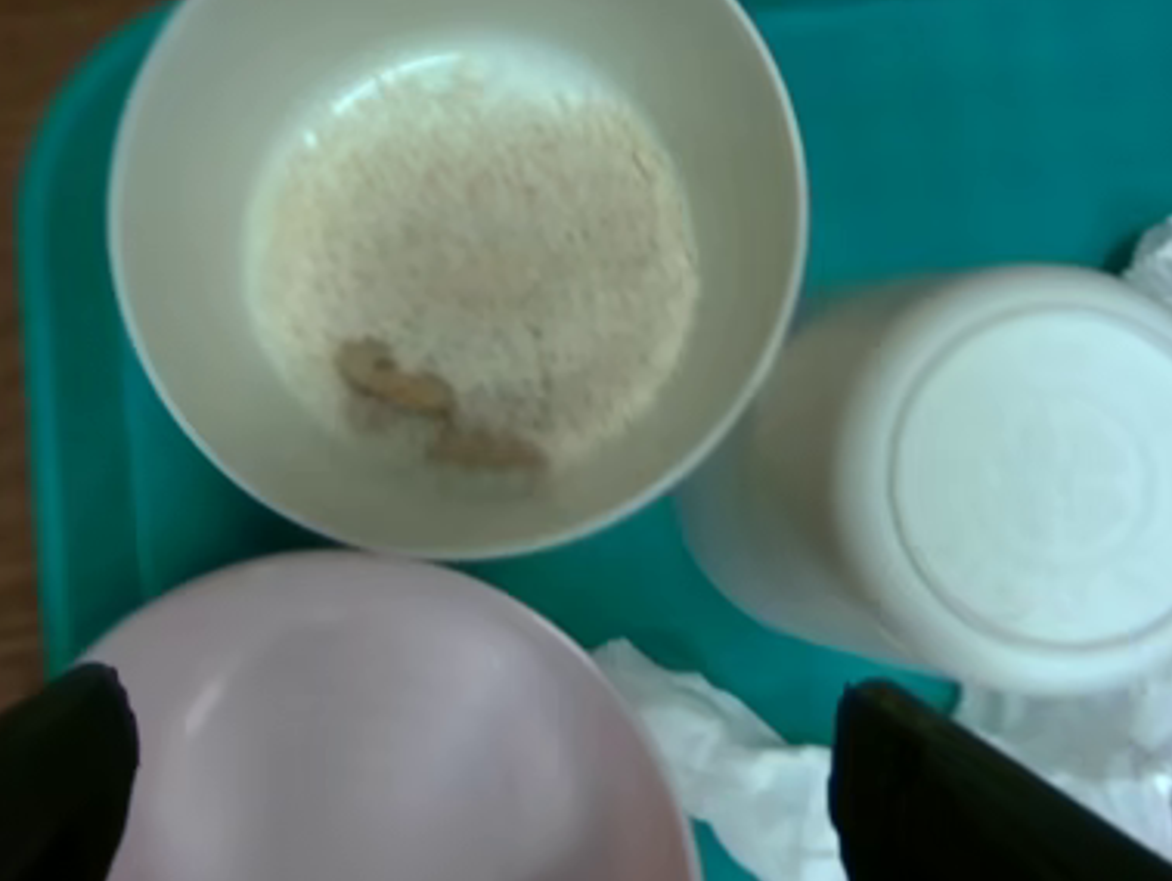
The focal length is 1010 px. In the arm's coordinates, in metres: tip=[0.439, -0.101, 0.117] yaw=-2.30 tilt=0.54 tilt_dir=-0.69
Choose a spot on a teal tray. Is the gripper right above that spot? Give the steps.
Teal tray: pixel (1018, 35)
Going straight down, the gripper lands at: (491, 606)
Offset right in the picture ≈ 0.112 m
Offset up in the picture ≈ 0.115 m
Picture right, in the arm's axes = (cos(yaw), sin(yaw)) = (cos(-2.30), sin(-2.30)) = (-0.666, -0.746)
Picture up, in the arm's axes = (-sin(yaw), cos(yaw)) = (0.746, -0.666)
Move = offset right × picture right + offset up × picture up = 0.112 × (-0.666, -0.746) + 0.115 × (0.746, -0.666) = (0.011, -0.160) m
New position = tip + move = (0.439, -0.101) + (0.011, -0.160) = (0.450, -0.261) m
Distance to move = √(0.011² + (-0.160)²) = 0.160 m
Lined up (within 0.02 m)? 0.160 ≥ 0.02, so no
